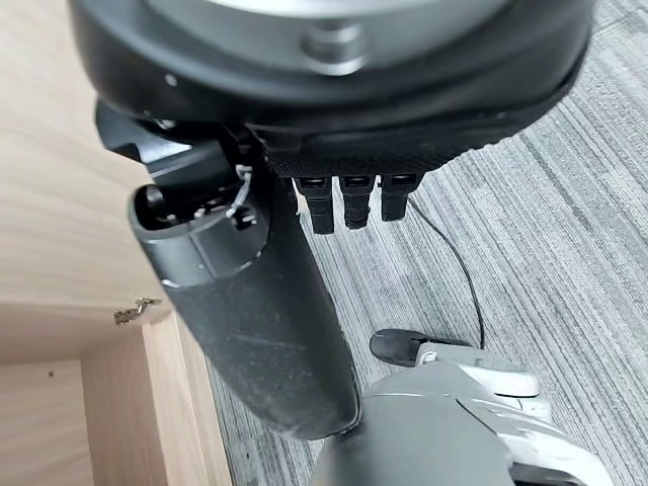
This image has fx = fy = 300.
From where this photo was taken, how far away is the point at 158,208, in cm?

6.7 centimetres.

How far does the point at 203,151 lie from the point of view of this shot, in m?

0.060 metres.

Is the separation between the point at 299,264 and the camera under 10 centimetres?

Yes.

